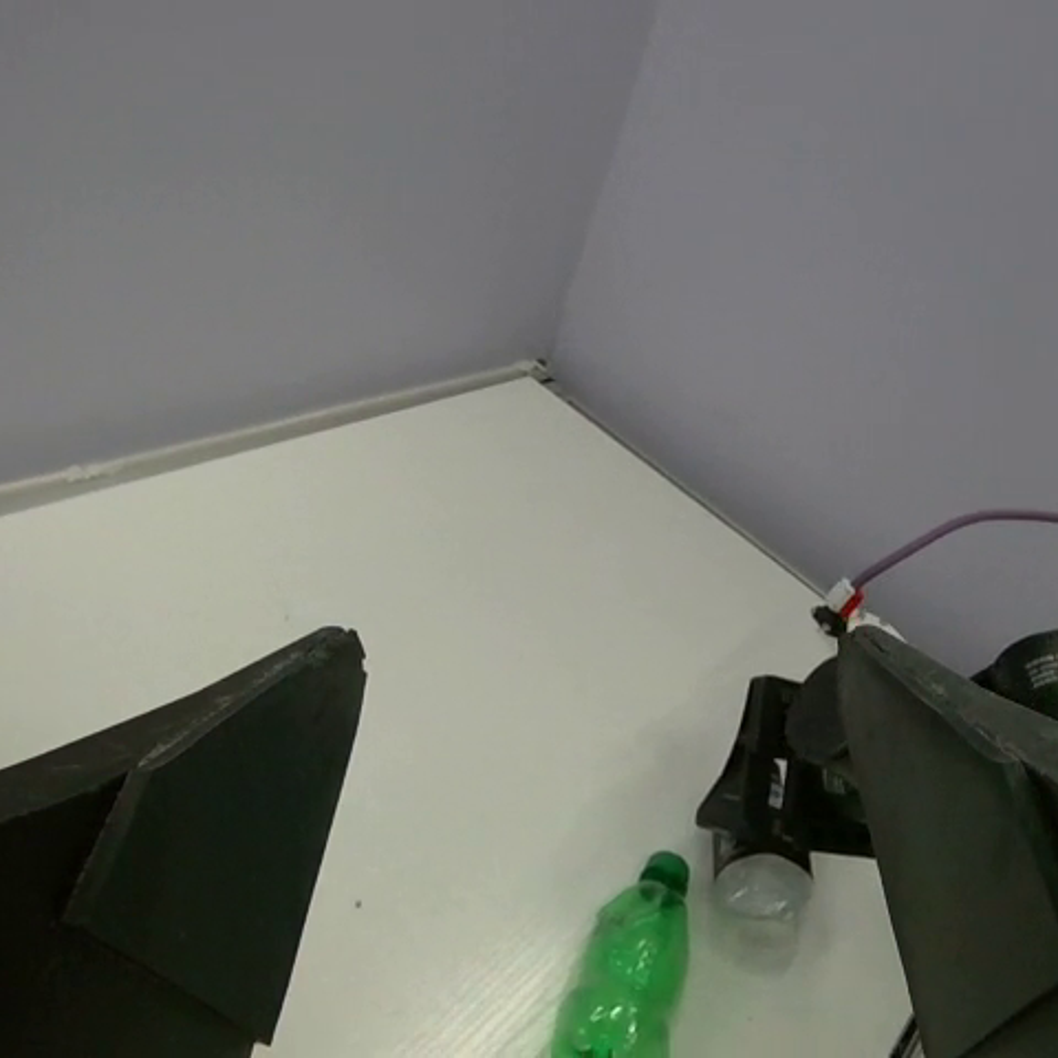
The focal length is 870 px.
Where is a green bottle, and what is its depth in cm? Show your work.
Location: (627, 970)
Edges: (584, 948), (685, 969)
Size in pixels = sqrt((685 - 584)^2 + (969 - 948)^2) = 103 px
Real size: about 5.9 cm
Distance from the camera = focal length * real size / size in pixels = 870 * 5.9 / 103 = 49.8 cm
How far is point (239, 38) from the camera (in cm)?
58.7
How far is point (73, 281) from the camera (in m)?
0.608
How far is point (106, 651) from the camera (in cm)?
57.4
